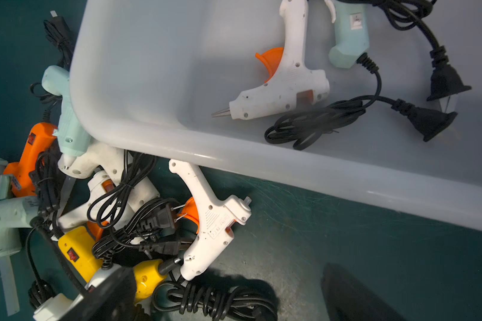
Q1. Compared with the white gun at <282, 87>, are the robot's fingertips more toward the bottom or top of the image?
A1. Bottom.

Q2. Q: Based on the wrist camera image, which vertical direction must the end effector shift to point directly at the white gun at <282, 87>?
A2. Up.

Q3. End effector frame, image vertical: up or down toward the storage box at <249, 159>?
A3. Up.

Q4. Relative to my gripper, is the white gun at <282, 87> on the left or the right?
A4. Right.

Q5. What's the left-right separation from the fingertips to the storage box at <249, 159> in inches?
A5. 0.4 inches to the right.

